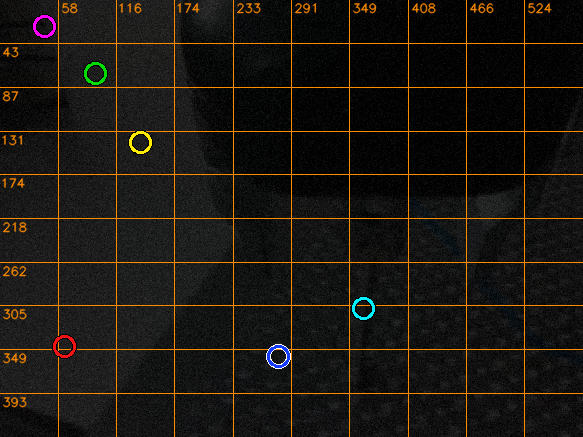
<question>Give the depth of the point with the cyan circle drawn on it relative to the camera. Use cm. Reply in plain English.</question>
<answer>Looks like 30.8 cm.</answer>
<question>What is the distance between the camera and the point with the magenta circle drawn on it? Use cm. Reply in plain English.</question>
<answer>Around 180.2 cm.</answer>
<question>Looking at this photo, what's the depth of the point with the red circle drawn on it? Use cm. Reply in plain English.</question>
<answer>124.8 cm or so.</answer>
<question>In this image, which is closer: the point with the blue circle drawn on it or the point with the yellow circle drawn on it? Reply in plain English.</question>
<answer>Pretty sure it's the point with the blue circle drawn on it.</answer>
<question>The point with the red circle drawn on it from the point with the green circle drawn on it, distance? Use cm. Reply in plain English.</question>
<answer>roughly 76.0 cm</answer>
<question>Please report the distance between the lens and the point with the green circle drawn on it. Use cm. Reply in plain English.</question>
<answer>Depth: 158.0 cm.</answer>
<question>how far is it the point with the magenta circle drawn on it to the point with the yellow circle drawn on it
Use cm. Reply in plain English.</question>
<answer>That's roughly 52.0 cm.</answer>
